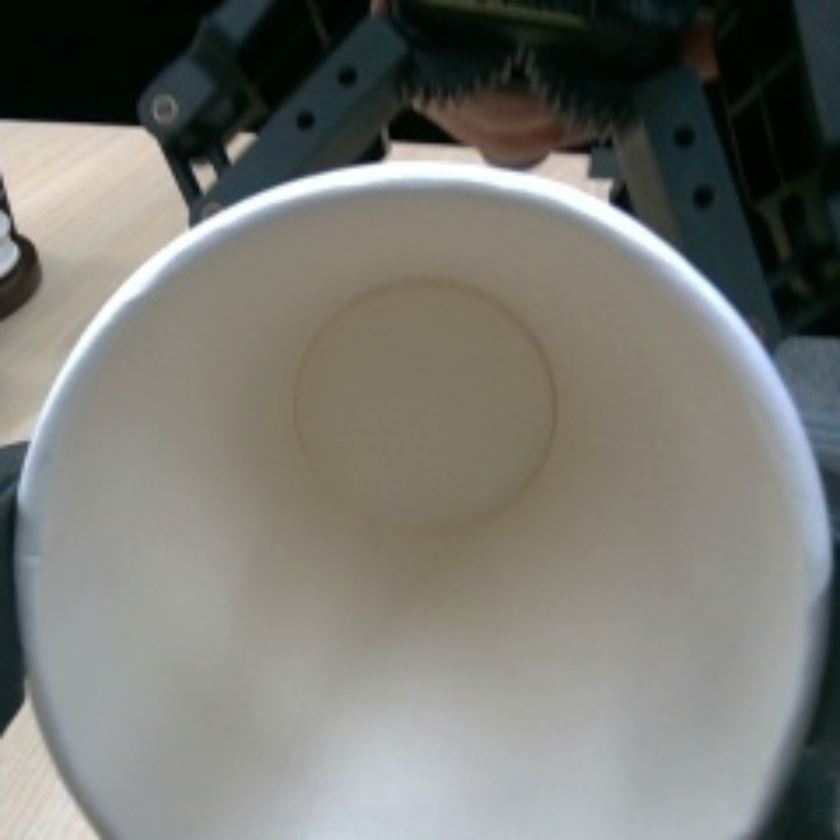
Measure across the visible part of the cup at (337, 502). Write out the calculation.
Actual span ~ 7.4 cm
Edges: (19, 502), (824, 502)
Span in pixels = 824 - 19 = 805 px
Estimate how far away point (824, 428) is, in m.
1.31
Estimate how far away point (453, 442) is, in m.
0.14
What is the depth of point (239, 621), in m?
0.10
